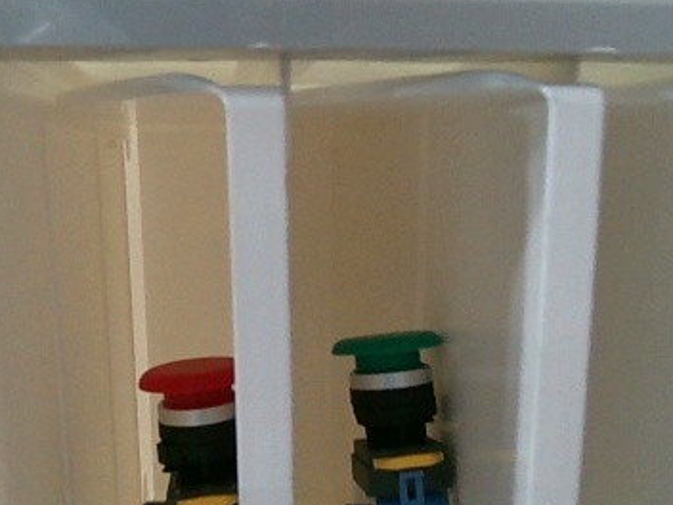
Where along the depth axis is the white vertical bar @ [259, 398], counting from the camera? roughly 155 millimeters
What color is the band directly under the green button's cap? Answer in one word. Silver
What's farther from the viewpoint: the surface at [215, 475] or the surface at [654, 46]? the surface at [215, 475]
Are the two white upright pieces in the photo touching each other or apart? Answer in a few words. They are apart.
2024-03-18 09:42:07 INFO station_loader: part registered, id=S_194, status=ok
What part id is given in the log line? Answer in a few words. S_194
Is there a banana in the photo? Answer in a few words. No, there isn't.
